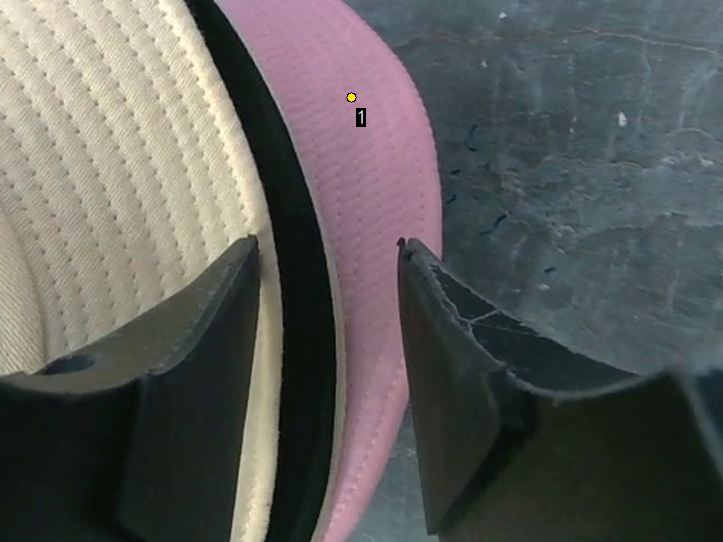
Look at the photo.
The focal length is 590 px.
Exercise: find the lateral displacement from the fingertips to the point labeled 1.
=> Right by 0.3 inches
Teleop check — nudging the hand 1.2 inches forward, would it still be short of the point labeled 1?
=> Yes
